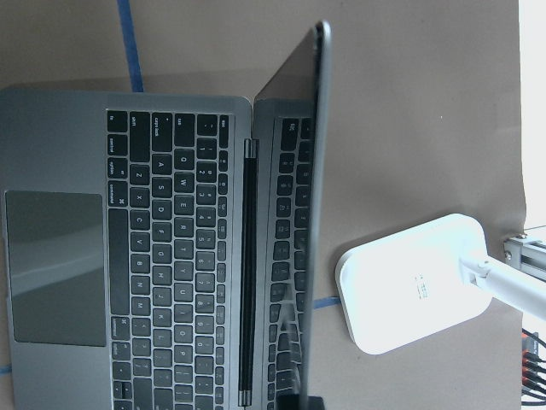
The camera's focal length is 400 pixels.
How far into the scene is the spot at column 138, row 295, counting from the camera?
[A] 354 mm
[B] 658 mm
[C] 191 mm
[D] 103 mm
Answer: A
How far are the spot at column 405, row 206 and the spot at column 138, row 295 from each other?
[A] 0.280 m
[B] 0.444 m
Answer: A
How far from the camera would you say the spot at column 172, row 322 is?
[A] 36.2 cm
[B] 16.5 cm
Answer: A
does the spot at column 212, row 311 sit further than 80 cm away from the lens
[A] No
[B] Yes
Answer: A
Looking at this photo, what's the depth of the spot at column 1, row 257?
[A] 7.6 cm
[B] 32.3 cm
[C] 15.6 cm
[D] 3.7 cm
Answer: B
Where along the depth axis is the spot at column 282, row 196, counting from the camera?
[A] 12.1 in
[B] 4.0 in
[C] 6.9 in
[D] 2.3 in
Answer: A
